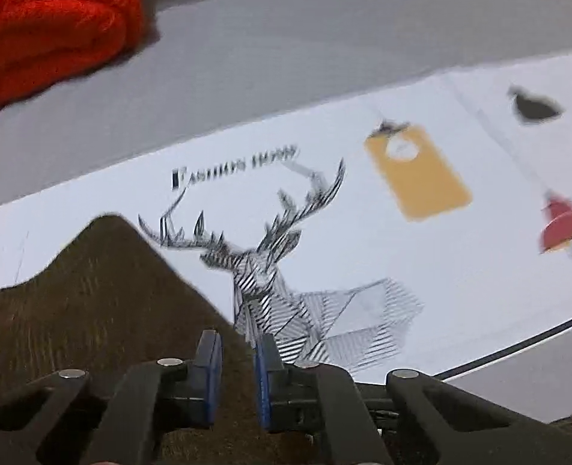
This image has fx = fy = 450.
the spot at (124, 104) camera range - 55.3 centimetres.
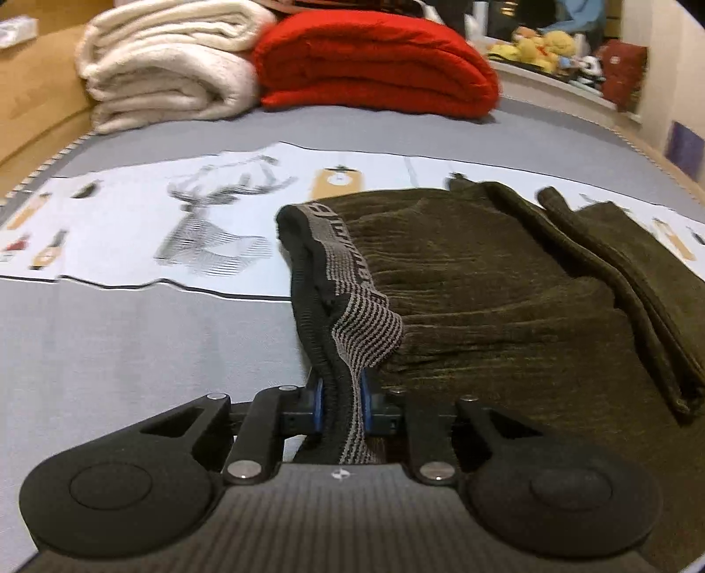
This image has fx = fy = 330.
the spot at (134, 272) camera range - 27.1 centimetres.
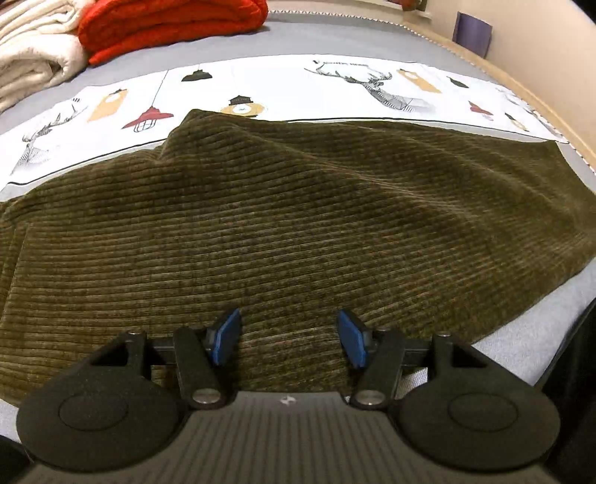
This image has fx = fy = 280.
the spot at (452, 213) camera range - 21.1 centimetres.
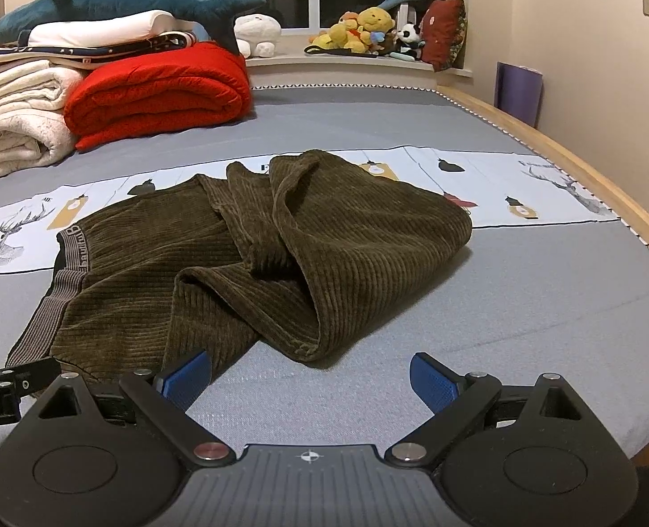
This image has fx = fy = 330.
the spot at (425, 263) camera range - 33.1 centimetres.
